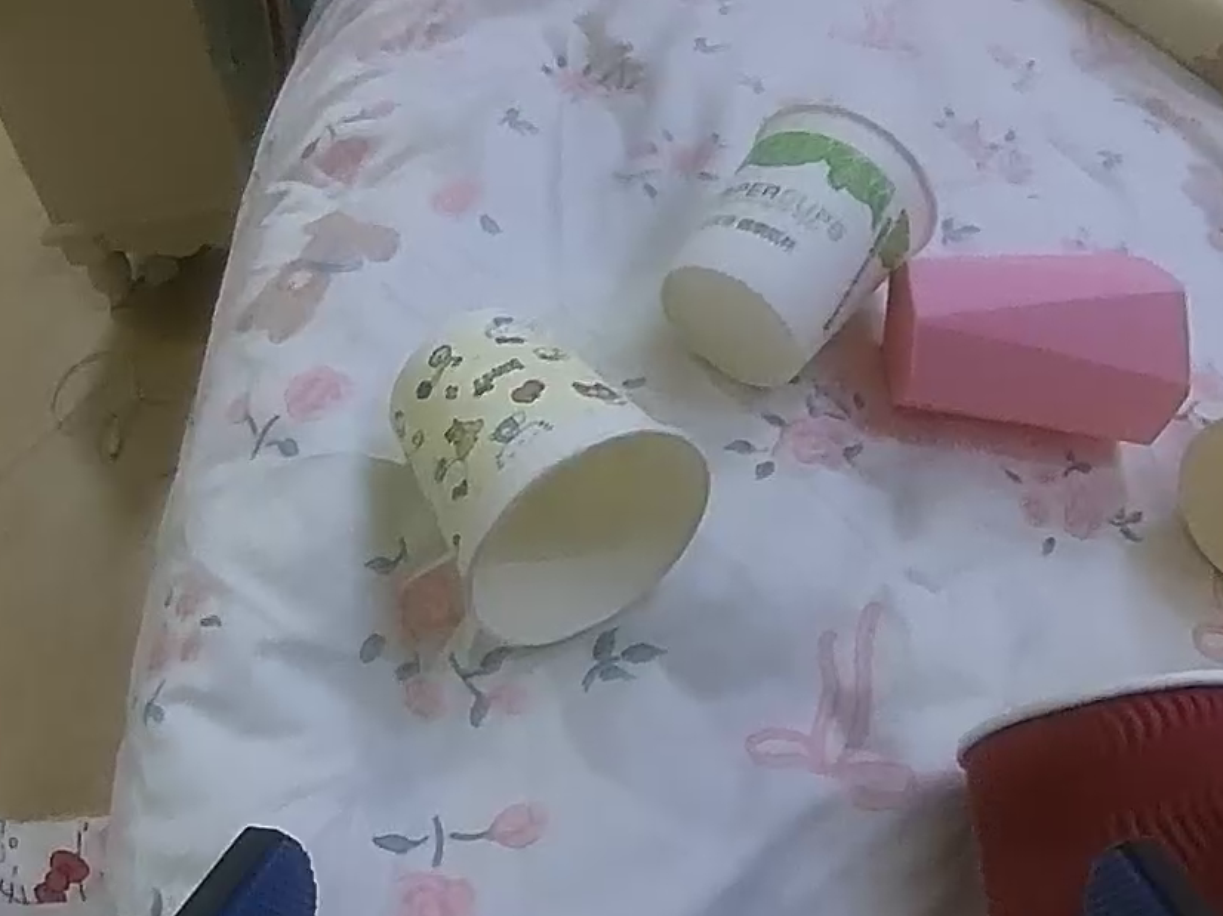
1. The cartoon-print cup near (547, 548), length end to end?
close to 0.091 m
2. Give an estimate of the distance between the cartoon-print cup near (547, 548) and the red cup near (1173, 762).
Close to 0.162 m.
